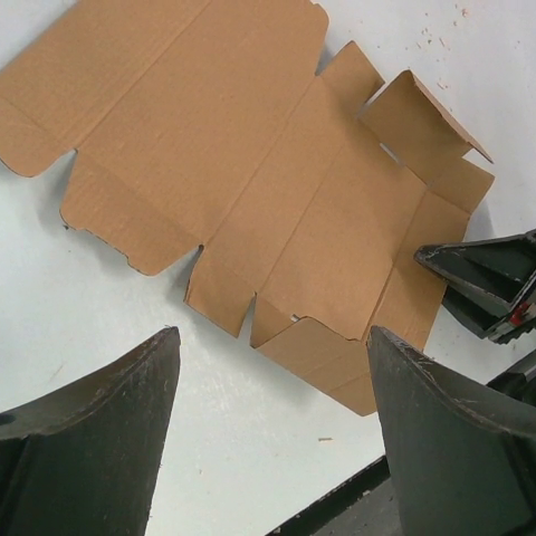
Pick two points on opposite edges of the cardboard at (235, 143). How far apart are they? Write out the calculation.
Real size ≈ 31.8 cm
Edge pixels: (56, 22), (436, 278)
Size in pixels = √((436 − 56)² + (278 − 22)²) = 458 px
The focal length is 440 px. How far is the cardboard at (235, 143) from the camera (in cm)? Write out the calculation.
Depth = focal length × real size ÷ size in pixels = 440 × 31.8 ÷ 458 = 30.6 cm
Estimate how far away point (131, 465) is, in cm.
10.0
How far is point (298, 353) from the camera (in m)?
0.263
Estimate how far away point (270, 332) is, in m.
0.282
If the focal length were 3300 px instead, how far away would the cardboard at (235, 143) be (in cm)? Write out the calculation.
Depth = focal length × real size ÷ size in pixels = 3300 × 31.8 ÷ 458 = 229.1 cm
